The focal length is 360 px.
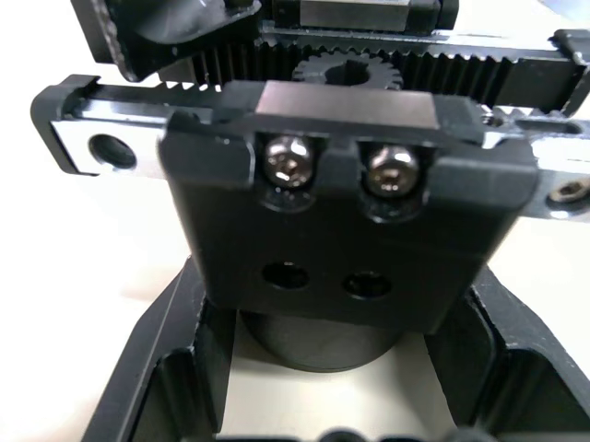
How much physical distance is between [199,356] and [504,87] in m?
0.070

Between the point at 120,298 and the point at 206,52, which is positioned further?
the point at 120,298

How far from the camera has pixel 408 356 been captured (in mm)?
86

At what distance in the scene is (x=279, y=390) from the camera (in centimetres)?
8.2

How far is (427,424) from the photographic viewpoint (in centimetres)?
7.8

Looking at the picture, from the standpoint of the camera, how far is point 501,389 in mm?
61

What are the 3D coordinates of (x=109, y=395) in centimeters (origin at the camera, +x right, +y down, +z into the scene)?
(-2.8, 2.6, 5.4)

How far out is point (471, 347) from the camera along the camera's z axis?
0.209 ft

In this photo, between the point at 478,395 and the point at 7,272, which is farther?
the point at 7,272

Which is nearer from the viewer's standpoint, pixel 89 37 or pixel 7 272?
pixel 89 37

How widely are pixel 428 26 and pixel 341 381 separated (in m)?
0.075

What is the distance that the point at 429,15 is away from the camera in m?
0.061

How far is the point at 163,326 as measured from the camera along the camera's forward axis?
0.204 feet

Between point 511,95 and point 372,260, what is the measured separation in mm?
42

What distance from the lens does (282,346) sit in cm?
7.6

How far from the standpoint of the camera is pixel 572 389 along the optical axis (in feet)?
0.171

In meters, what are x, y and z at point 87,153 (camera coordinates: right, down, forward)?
(-0.034, -0.011, 0.058)

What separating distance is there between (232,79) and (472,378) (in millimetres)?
68

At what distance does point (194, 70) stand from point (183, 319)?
0.044 metres

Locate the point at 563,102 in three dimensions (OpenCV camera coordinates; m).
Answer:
(0.048, -0.021, 0.063)
